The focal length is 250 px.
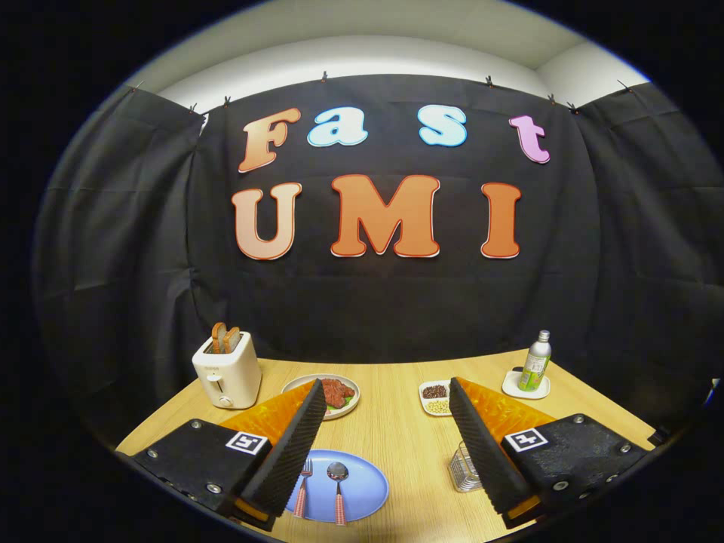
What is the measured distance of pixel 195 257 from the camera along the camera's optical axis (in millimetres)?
866

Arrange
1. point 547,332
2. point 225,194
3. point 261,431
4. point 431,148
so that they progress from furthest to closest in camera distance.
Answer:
point 225,194 → point 431,148 → point 547,332 → point 261,431

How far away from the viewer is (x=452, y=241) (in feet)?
2.451

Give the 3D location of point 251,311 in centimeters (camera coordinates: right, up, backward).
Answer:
(-42.5, -16.7, -86.8)

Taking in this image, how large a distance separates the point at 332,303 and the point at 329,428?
47.0cm

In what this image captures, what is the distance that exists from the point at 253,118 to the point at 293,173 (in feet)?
1.370

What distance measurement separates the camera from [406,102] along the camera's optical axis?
0.711 m

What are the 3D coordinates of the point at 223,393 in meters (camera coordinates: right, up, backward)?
(-0.321, -0.303, -0.426)

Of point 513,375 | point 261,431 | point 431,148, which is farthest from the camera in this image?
point 431,148

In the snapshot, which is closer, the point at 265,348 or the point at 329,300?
the point at 329,300

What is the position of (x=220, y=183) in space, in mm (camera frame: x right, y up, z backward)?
(-578, 406, -820)

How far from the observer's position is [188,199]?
0.838 m

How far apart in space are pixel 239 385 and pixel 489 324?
793mm

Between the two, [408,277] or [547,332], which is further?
[408,277]

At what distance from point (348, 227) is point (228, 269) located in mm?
505

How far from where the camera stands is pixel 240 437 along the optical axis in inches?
2.55

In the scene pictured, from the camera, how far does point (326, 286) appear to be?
0.808m

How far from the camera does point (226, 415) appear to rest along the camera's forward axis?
1.394 ft

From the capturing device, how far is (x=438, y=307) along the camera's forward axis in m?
0.771

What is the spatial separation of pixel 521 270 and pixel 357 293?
576mm

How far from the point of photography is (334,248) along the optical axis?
2.584 ft

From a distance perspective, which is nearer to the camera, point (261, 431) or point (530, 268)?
point (261, 431)

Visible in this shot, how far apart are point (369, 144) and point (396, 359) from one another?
0.858 meters
